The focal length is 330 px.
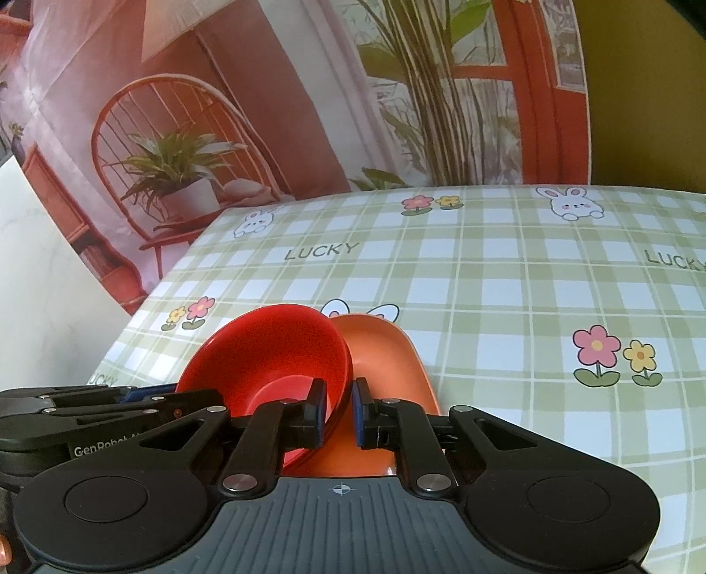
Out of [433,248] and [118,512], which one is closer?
[118,512]

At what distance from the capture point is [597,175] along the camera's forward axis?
352 mm

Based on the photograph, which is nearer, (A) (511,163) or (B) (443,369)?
(B) (443,369)

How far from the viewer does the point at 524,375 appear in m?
0.21

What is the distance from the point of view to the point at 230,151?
1.708 feet

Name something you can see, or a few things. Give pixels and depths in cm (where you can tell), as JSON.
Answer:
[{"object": "red bowl", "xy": [269, 349], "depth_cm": 21.7}, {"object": "orange plate", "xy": [384, 366]}]

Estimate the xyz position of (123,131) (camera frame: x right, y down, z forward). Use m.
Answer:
(-0.433, -0.348, 0.478)

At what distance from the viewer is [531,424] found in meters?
0.18

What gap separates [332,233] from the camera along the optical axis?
419mm

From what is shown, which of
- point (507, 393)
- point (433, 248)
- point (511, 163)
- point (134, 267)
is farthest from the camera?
point (134, 267)

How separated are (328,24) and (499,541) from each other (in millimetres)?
496

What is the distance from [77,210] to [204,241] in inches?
19.42

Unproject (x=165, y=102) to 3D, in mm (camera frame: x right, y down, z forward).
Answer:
(-308, -357, 433)

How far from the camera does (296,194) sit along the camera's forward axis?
1.919 feet

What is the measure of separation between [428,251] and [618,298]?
20.0 cm

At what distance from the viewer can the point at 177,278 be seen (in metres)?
0.48

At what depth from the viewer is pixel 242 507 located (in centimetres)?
4.8

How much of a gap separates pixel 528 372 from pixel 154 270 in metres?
0.90
